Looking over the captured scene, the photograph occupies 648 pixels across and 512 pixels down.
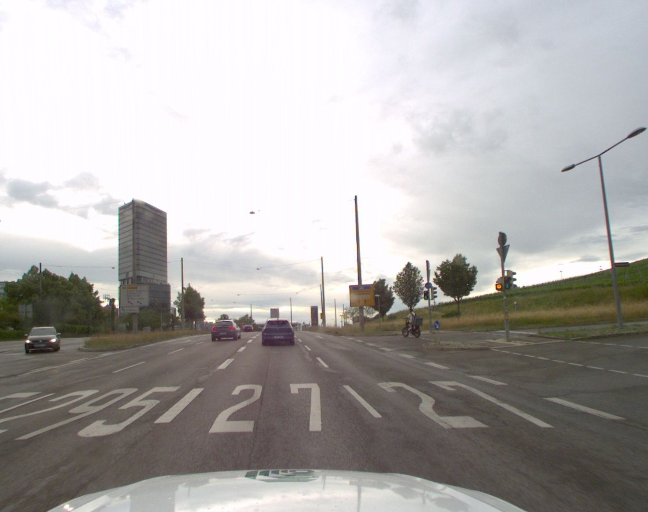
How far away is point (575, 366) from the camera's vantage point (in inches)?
456

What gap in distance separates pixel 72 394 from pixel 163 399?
2518 millimetres

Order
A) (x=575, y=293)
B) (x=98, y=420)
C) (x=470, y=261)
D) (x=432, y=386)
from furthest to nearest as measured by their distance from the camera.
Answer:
1. (x=575, y=293)
2. (x=470, y=261)
3. (x=432, y=386)
4. (x=98, y=420)

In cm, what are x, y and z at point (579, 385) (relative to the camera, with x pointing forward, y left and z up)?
(877, -495, -255)

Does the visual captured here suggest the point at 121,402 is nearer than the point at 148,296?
Yes

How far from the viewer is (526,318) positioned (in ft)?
95.0

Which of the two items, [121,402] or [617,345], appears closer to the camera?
[121,402]

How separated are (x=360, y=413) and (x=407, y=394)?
1799 mm

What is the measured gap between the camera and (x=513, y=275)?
1948 centimetres

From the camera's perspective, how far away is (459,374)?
10669mm

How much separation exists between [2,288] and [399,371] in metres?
67.6

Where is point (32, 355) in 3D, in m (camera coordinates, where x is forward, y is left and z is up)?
(20.07, 15.26, -5.09)

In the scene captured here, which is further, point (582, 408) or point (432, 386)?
point (432, 386)

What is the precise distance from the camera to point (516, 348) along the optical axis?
52.4 ft

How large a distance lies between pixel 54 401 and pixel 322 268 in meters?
59.6

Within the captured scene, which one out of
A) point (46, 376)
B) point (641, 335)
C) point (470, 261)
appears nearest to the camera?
point (46, 376)

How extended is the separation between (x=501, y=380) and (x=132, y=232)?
105 ft

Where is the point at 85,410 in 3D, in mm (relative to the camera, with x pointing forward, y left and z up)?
(6664, 4145, -2624)

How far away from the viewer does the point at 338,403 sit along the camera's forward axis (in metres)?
7.04

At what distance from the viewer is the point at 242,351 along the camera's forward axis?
18.3m

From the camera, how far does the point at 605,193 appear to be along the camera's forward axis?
70.4ft

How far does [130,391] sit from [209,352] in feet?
32.2

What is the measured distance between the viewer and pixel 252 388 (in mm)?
8588
